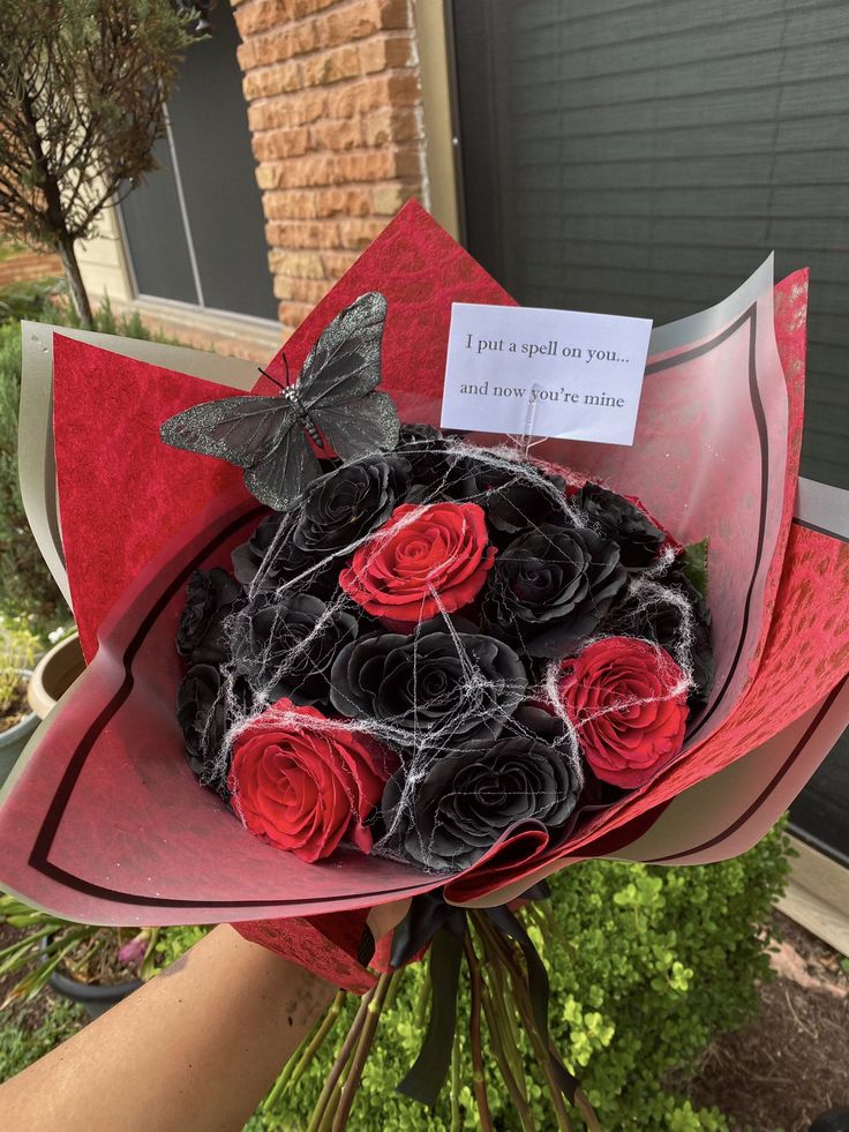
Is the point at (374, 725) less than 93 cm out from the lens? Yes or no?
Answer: yes
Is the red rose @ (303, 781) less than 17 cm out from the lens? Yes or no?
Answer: no
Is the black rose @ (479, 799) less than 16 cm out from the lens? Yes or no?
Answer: no
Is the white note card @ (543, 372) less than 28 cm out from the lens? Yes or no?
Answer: no
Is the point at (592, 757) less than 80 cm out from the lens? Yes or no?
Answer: yes
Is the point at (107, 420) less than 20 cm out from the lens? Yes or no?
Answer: no
